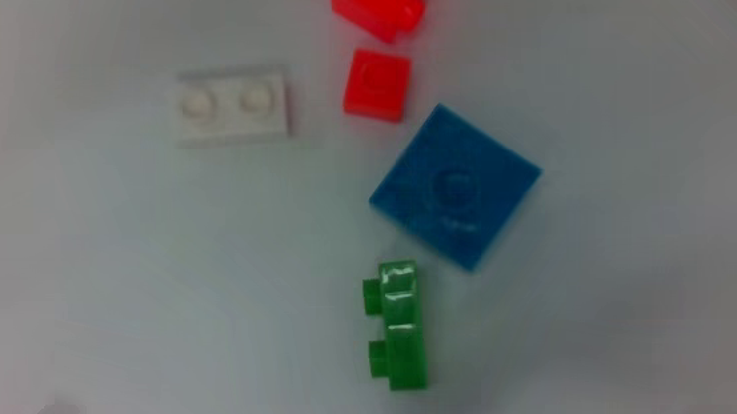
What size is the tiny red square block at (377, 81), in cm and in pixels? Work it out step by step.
Real size ≈ 1.7 cm
Edge pixels: (371, 116), (383, 54)
Size in pixels = √((383 - 371)² + (116 - 54)²) = 63 px
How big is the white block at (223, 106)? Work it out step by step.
Real size ≈ 3.1 cm
Edge pixels: (175, 110), (286, 102)
Size in pixels = √((286 - 175)² + (110 - 102)²) = 111 px
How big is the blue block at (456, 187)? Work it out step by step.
Real size ≈ 3.2 cm
Edge pixels: (404, 151), (506, 221)
Size in pixels = √((506 - 404)² + (221 - 151)²) = 124 px
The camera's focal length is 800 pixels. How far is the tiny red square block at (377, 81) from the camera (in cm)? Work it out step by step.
Depth = focal length · real size / size in pixels = 800 · 1.7 / 63 = 21.6 cm
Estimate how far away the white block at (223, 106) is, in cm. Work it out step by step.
Depth = focal length · real size / size in pixels = 800 · 3.1 / 111 = 22.3 cm
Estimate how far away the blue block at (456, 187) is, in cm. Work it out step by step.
Depth = focal length · real size / size in pixels = 800 · 3.2 / 124 = 20.6 cm
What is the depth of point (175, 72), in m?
0.225
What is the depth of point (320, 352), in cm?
21.1
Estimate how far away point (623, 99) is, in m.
0.217
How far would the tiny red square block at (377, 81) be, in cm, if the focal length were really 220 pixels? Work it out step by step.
Depth = focal length · real size / size in pixels = 220 · 1.7 / 63 = 5.9 cm
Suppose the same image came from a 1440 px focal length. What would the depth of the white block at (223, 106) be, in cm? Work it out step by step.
Depth = focal length · real size / size in pixels = 1440 · 3.1 / 111 = 40.2 cm
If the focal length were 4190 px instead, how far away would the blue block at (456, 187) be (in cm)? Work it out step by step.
Depth = focal length · real size / size in pixels = 4190 · 3.2 / 124 = 108.1 cm
